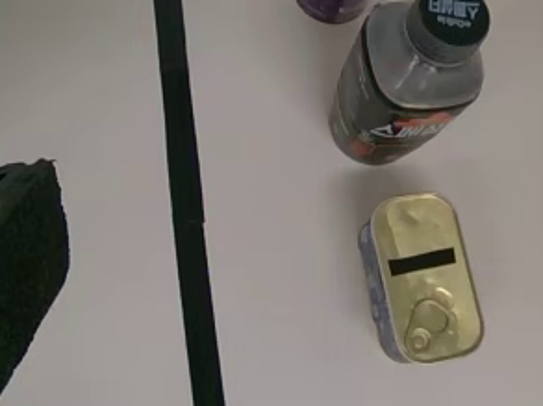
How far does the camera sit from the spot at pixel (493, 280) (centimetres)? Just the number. 49.0
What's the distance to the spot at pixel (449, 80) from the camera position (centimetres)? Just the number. 37.6
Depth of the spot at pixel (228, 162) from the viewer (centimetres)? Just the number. 48.8
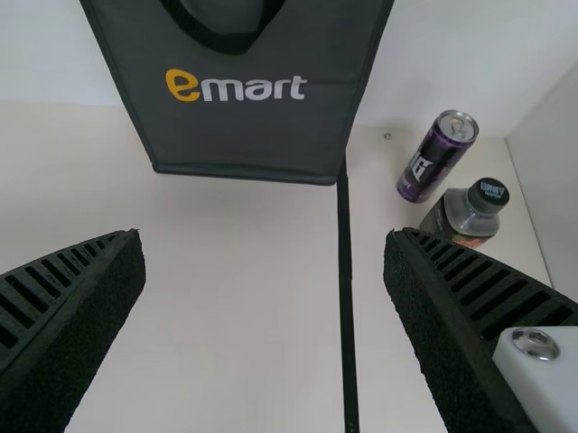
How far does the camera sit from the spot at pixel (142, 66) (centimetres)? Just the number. 36.9
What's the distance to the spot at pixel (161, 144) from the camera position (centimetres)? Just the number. 49.8
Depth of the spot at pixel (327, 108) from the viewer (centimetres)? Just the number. 42.9
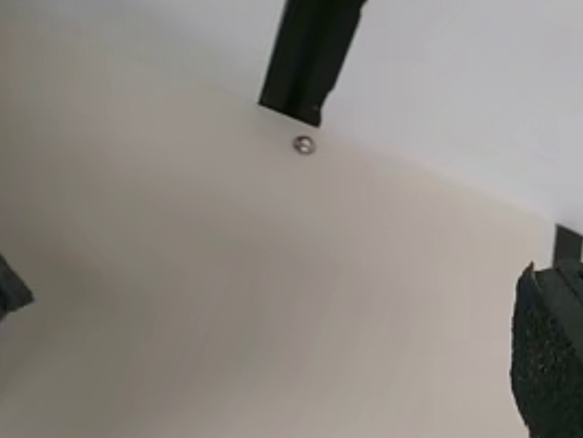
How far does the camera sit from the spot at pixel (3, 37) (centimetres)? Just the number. 50.1
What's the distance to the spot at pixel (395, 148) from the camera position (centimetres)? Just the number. 51.4
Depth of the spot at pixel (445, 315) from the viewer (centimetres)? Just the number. 45.4
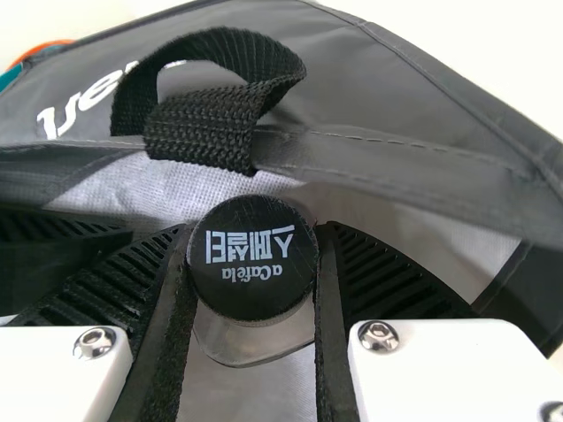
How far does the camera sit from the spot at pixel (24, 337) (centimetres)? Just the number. 6.5
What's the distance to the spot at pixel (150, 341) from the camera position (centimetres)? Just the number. 7.1
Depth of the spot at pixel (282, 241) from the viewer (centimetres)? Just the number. 9.6
